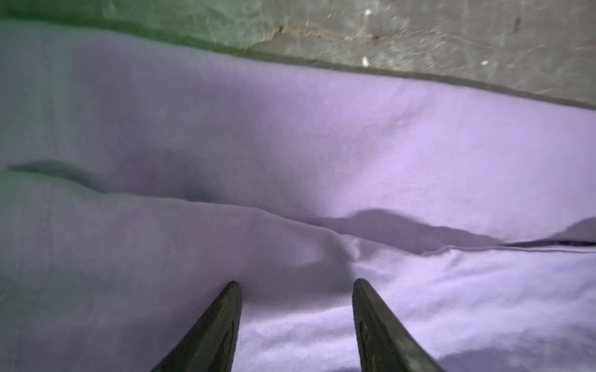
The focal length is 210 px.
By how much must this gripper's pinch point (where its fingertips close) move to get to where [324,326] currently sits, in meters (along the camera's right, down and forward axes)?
(0.015, 0.021, 0.014)

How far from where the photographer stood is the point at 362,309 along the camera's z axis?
0.078 metres

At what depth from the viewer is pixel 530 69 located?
0.144m

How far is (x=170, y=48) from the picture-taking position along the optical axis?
0.089m

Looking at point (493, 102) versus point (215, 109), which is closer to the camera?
point (215, 109)

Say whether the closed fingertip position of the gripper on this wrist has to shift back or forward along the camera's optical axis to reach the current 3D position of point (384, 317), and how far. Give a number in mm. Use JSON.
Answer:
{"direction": "back", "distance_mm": 25}

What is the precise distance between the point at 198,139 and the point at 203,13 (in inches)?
2.03

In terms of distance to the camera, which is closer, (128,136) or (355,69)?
(128,136)

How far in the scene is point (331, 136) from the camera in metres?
0.107

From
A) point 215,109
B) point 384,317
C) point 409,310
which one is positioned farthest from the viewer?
point 409,310

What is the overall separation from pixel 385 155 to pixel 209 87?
0.302ft

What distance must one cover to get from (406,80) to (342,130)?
1.83 inches

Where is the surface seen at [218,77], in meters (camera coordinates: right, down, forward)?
(-0.036, -0.043, 0.094)

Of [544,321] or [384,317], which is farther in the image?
[544,321]

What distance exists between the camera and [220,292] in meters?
0.086

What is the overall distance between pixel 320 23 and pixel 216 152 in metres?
0.079

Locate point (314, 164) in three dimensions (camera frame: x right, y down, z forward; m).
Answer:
(0.009, -0.006, 0.106)

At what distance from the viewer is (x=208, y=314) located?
0.246ft

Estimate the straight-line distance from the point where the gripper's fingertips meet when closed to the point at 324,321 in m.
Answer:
0.028

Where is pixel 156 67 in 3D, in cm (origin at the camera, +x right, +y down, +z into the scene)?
(-6.0, -4.4, 8.8)

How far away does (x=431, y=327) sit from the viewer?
0.393 feet

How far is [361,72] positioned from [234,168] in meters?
0.081

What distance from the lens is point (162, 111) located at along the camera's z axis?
89 mm

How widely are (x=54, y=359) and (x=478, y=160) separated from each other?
222mm

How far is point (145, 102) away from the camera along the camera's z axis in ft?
0.287

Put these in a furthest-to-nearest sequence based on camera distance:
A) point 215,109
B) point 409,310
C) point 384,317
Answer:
point 409,310 → point 215,109 → point 384,317

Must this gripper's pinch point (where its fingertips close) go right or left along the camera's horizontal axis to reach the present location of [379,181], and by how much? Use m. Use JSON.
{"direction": "right", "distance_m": 0.044}
